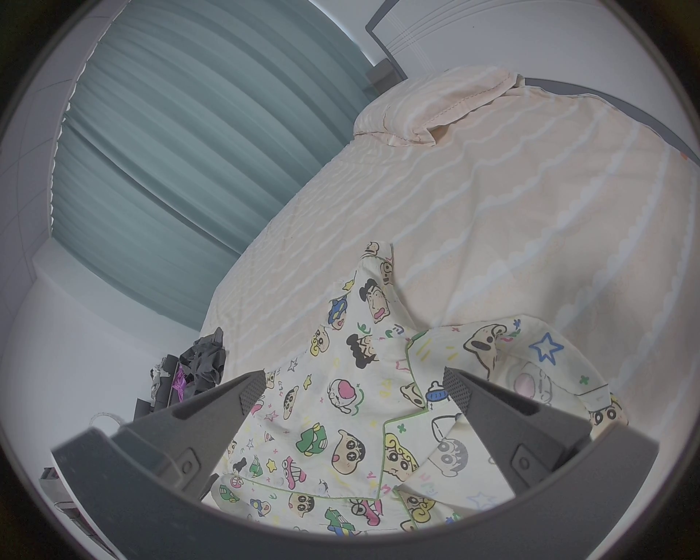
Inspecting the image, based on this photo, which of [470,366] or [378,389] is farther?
[378,389]

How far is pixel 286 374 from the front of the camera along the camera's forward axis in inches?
11.56

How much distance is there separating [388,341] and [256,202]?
1.473 meters

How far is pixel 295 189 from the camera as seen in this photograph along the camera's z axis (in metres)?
1.280

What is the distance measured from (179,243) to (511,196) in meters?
2.038

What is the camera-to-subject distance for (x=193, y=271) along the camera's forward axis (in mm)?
1511

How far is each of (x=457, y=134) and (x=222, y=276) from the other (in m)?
1.999

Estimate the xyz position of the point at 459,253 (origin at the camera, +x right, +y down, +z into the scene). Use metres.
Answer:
(0.129, -0.032, 0.202)

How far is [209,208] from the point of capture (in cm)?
119.3

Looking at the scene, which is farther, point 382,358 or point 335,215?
point 335,215

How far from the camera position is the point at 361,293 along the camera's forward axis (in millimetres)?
232

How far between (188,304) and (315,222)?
216.4cm

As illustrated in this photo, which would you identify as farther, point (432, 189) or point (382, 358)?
point (432, 189)

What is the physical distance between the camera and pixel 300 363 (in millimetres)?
280

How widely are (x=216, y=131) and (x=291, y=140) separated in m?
0.519

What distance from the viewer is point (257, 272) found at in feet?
2.348

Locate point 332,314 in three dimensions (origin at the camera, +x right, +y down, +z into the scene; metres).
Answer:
(-0.025, 0.051, 0.276)

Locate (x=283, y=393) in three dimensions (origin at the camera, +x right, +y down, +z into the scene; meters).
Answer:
(-0.111, 0.189, 0.276)

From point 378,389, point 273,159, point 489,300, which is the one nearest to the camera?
point 489,300

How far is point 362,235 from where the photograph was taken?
0.354m

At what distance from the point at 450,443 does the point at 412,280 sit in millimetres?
178

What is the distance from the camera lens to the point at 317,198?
0.677 metres

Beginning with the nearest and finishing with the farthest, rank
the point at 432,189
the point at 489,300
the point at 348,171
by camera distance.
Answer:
1. the point at 489,300
2. the point at 432,189
3. the point at 348,171
